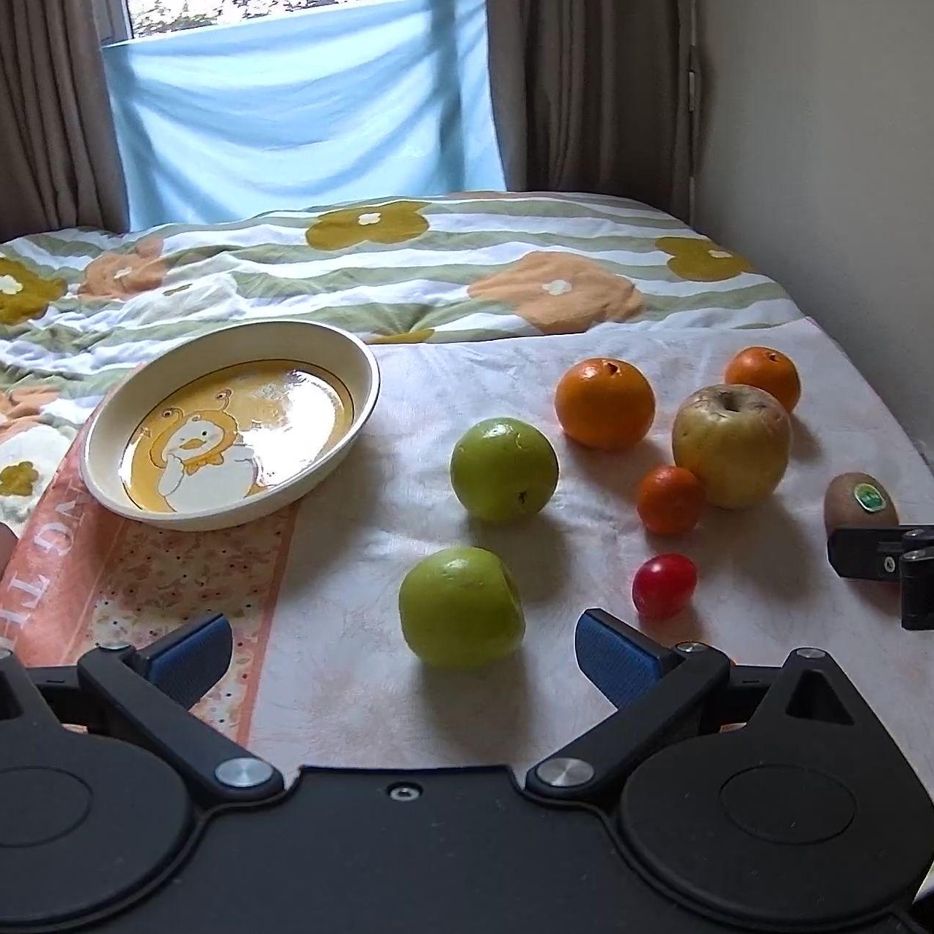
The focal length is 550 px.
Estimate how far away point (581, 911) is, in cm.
3.9
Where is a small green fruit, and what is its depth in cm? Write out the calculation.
Pixel: (462, 616)
Edges: (442, 550), (475, 666)
Apparent size = √((475 − 442)² + (666 − 550)²) = 121 px
Real size ≈ 4.8 cm
Depth = focal length × real size / apparent size = 550 × 4.8 / 121 = 21.8 cm
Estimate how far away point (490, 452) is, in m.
0.26
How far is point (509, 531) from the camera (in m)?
0.27
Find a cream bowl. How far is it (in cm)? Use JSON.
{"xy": [308, 342], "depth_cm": 38.0}
